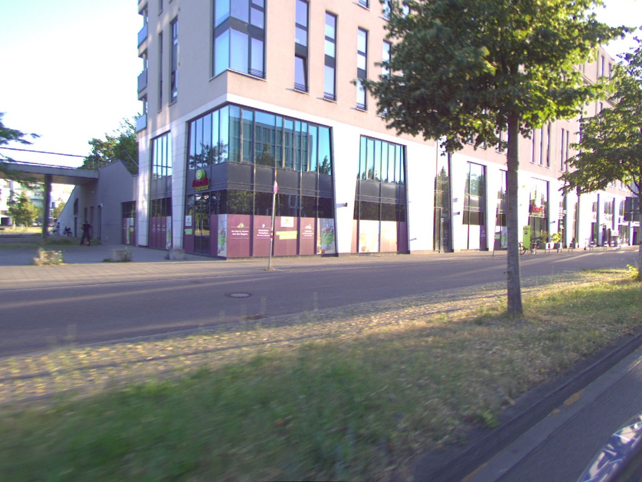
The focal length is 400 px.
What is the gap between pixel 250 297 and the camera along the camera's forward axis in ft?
30.5

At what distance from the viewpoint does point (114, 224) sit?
1233 inches

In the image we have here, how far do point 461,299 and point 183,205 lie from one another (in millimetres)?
16010

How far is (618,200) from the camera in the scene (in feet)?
195

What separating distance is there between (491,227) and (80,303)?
32.0 metres

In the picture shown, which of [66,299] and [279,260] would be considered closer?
[66,299]

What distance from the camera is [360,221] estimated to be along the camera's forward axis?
76.6 ft

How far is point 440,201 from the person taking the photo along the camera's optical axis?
101 feet

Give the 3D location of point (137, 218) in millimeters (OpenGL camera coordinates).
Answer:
(-12583, 1467, -26833)

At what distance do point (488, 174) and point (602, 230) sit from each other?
3223 centimetres

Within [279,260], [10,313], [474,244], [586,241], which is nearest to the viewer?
[10,313]

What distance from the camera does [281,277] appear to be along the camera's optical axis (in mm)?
12927

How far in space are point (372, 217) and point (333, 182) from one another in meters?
3.72

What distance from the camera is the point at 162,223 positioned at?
931 inches

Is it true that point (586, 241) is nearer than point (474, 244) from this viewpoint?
No

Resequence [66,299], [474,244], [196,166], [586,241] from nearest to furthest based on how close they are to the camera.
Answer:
[66,299], [196,166], [474,244], [586,241]

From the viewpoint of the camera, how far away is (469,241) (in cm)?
3173

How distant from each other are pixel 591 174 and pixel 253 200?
1291 centimetres

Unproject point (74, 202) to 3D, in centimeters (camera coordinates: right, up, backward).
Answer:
(-2829, 421, -4462)

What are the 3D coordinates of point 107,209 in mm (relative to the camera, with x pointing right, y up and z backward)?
(-18030, 2602, -32927)

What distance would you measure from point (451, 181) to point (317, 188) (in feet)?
43.4

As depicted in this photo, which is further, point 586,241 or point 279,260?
point 586,241

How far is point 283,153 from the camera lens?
1959 centimetres
